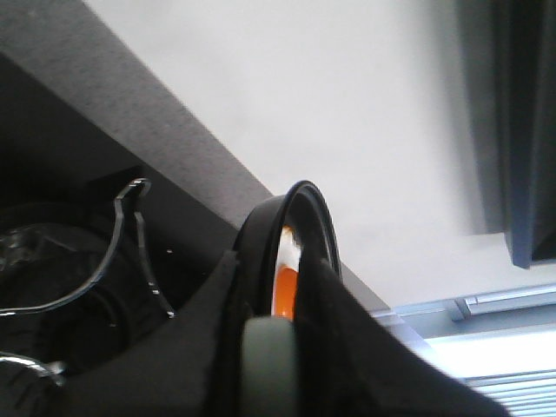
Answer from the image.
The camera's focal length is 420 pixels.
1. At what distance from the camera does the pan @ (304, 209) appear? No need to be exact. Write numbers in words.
nine inches
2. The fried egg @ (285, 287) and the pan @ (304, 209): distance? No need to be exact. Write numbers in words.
two inches
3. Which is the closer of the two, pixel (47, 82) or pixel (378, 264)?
pixel (47, 82)
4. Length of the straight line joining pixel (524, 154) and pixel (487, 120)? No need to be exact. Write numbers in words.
three inches
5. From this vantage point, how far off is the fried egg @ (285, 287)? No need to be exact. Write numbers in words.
eight inches
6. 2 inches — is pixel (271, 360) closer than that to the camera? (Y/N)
N
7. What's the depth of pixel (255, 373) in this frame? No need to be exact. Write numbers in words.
four inches
